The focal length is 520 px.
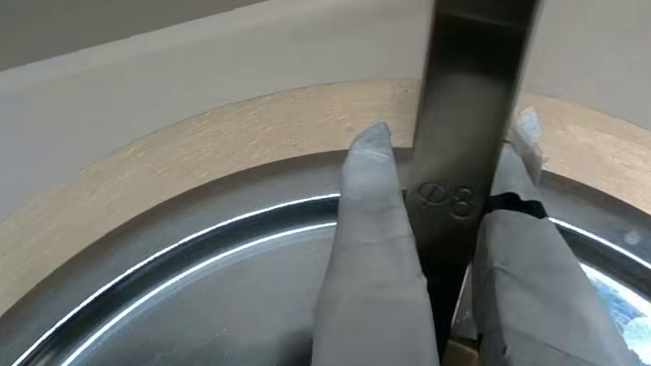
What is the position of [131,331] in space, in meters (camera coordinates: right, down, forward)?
(-0.048, 0.037, 0.139)

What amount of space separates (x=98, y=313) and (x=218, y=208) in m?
0.04

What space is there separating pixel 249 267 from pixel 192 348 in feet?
0.08

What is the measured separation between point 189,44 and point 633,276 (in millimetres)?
148

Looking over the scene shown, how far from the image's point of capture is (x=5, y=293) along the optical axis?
5.48 inches

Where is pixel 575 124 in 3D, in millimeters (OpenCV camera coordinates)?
(70, -16, 138)

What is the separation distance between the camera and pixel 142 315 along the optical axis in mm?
140

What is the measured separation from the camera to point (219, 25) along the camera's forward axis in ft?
0.57

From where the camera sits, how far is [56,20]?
16.6cm

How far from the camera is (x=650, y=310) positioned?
0.393 feet

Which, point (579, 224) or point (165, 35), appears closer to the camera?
point (579, 224)

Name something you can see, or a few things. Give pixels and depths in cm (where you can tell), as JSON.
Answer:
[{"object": "flat steel handle", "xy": [486, 18]}, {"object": "lid", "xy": [195, 309], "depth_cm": 13.9}]

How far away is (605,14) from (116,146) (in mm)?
158

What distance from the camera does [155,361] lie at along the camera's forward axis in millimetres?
137

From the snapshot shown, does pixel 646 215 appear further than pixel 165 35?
No

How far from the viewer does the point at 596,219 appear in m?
0.13

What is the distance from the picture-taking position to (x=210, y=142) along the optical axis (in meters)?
0.15
